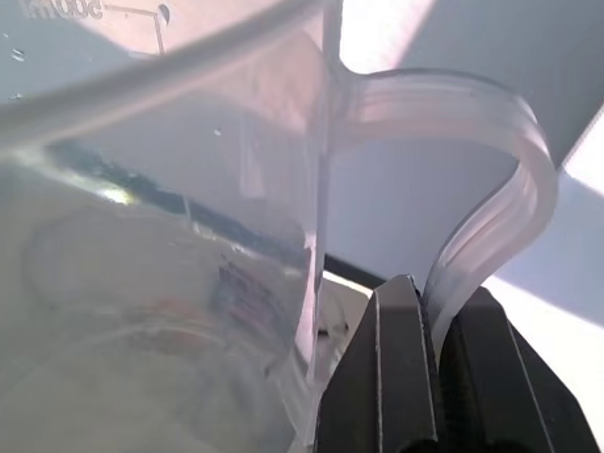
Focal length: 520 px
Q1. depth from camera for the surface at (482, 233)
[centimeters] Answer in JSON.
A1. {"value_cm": 7.2}

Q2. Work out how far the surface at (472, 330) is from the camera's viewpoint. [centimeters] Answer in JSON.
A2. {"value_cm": 6.9}

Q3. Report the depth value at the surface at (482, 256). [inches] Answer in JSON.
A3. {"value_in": 2.9}

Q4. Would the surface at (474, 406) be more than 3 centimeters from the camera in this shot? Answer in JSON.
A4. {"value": true}

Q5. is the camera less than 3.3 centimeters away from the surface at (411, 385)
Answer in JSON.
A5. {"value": false}

